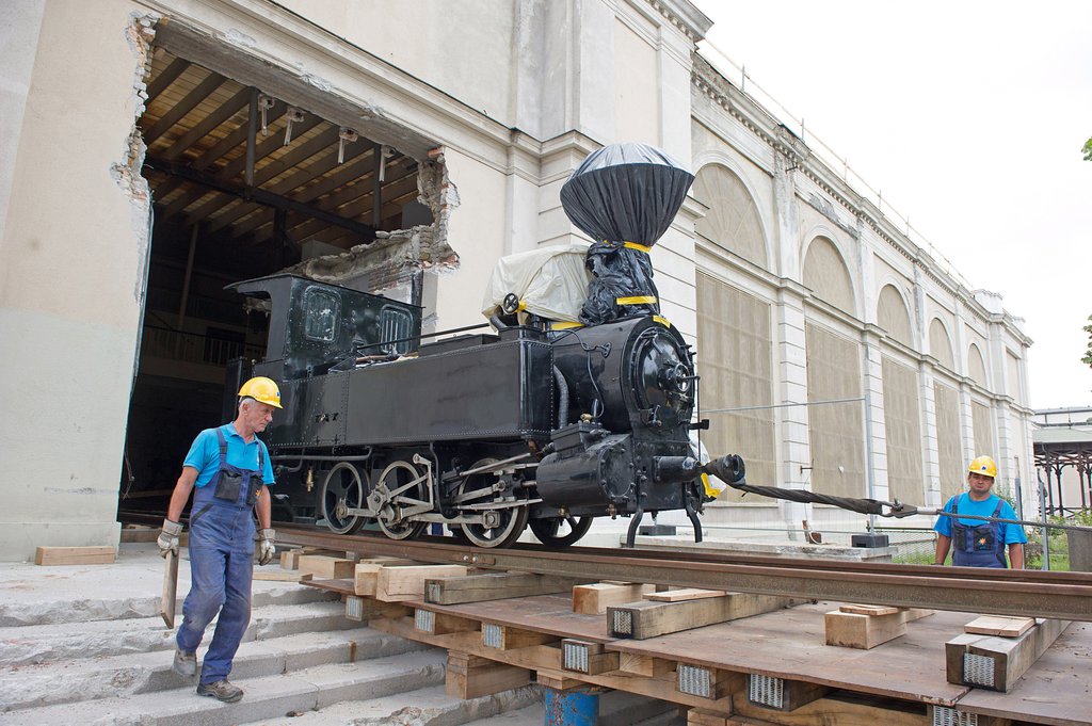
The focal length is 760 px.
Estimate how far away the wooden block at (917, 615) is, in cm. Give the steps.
Edge pixels: (903, 619), (934, 610)
True size ≈ 19.1 cm
Size in pixels = sqrt((934 - 903)^2 + (619 - 610)^2) = 32 px
Distance = focal length * true size / size in pixels = 760 * 19.1 / 32 = 453.6 cm
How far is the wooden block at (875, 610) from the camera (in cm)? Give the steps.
Edge pixels: (838, 607), (901, 612)
True size ≈ 32.0 cm
Size in pixels = sqrt((901 - 838)^2 + (612 - 607)^2) = 63 px
Distance = focal length * true size / size in pixels = 760 * 32.0 / 63 = 386.0 cm
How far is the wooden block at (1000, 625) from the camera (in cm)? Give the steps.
Edge pixels: (966, 623), (1032, 627)
True size ≈ 30.2 cm
Size in pixels = sqrt((1032 - 966)^2 + (627 - 623)^2) = 66 px
Distance = focal length * true size / size in pixels = 760 * 30.2 / 66 = 347.8 cm
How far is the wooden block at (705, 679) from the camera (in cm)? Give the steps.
Edge pixels: (676, 671), (741, 684)
True size ≈ 29.9 cm
Size in pixels = sqrt((741 - 676)^2 + (684 - 671)^2) = 66 px
Distance = focal length * true size / size in pixels = 760 * 29.9 / 66 = 344.3 cm
